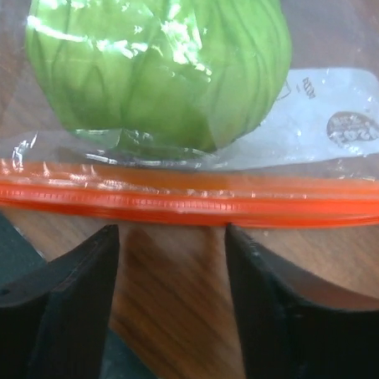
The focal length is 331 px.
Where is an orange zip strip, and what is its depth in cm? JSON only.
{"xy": [167, 200], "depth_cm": 13.5}
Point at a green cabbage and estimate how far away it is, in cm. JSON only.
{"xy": [159, 62], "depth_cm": 9.5}
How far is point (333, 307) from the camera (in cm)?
5.7
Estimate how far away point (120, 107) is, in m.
0.103
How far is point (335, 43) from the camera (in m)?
0.183
